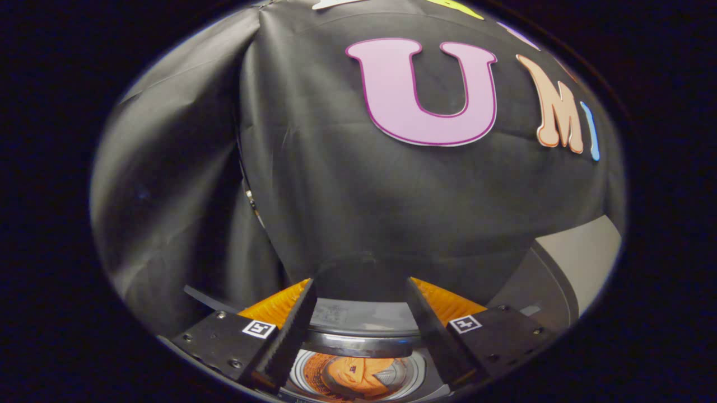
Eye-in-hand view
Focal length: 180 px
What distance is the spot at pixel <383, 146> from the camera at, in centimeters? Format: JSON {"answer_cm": 27.3}
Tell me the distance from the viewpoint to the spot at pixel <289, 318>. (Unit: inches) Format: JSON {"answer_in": 3.3}
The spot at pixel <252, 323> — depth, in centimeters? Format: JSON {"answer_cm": 6.4}
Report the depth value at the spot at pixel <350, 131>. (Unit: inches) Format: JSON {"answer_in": 10.3}
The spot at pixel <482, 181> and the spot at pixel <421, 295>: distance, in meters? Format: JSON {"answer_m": 0.270}
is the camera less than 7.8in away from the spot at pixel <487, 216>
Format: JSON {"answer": false}
